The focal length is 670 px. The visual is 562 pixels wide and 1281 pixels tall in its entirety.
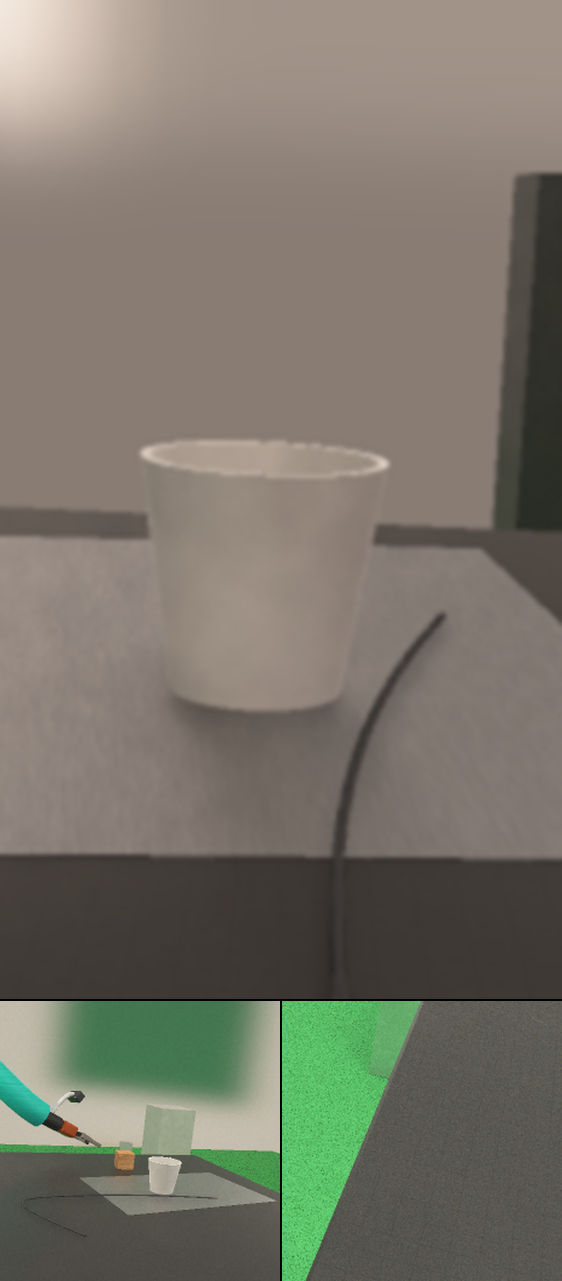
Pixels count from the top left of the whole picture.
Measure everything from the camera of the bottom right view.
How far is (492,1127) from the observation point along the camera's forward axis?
303 mm

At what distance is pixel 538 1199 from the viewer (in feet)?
0.89

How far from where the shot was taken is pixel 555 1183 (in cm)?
28.0

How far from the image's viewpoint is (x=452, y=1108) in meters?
0.31

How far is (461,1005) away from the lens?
15.25 inches
